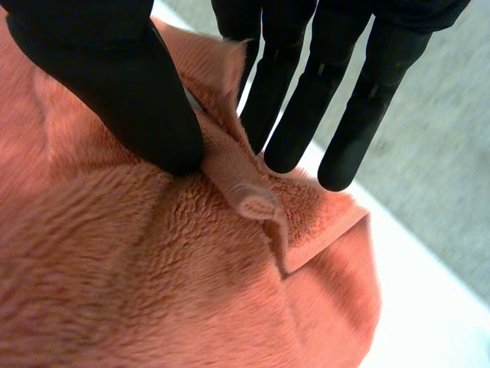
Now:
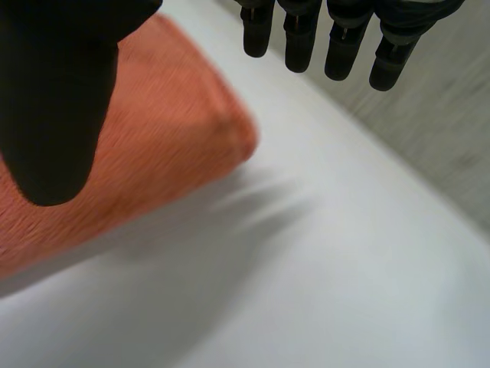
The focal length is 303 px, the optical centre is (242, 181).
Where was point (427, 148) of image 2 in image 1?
hidden
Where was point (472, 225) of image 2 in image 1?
[388, 212]
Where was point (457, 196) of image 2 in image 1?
[374, 183]
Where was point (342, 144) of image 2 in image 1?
hidden
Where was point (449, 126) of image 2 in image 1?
hidden
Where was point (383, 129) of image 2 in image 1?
hidden
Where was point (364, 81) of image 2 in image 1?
hidden
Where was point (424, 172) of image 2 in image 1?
hidden
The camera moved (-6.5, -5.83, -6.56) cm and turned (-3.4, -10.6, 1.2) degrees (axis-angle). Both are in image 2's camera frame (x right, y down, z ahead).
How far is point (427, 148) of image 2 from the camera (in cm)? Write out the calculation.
Match in image 1: hidden, so can't triangulate
Estimated depth ≈ 55.5 cm
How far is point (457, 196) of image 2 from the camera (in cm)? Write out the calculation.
Match in image 1: (374, 183)
Lens distortion: small
With the camera's turn undone = (374, 183) rotated by (3.4, 10.6, -1.2) degrees = (448, 160)
Parallax in y = 160 - 196 = -36 px
Pixels from centre = 160 - 181 = -21 px
Depth = (focal length * move down - pixels from centre * move ahead) / parallax = (303 * (-5.83) - (-21) * (-6.56)) / (-36) = (-1766.49 - 137.76) / (-36) = -1904.25 / (-36) = 52.9 cm
